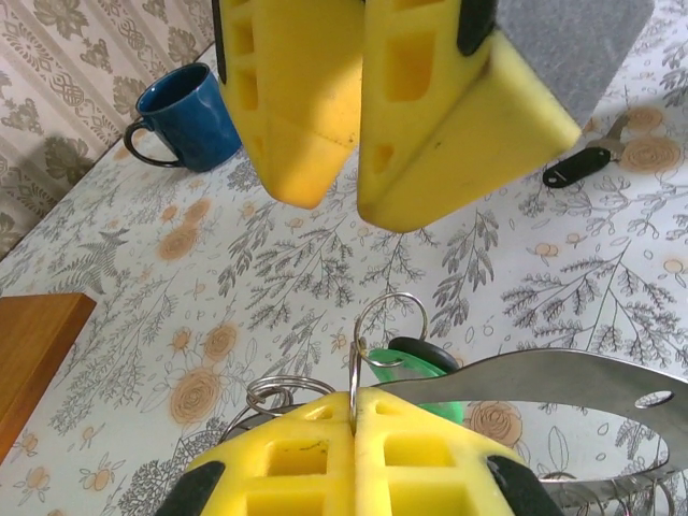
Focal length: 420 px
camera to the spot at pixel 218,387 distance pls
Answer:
The distance from the camera to the spot at pixel 218,387 is 29.1 centimetres.
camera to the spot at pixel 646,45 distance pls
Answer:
The distance from the camera to the spot at pixel 646,45 is 36.1 centimetres.
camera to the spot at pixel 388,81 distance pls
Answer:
The distance from the camera to the spot at pixel 388,81 is 6.9 centimetres.
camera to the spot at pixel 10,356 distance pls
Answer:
The distance from the camera to the spot at pixel 10,356 is 36.1 centimetres.
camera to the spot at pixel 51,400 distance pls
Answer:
The distance from the camera to the spot at pixel 51,400 is 33.7 centimetres.
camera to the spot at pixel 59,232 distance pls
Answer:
The distance from the camera to the spot at pixel 59,232 is 50.6 centimetres.
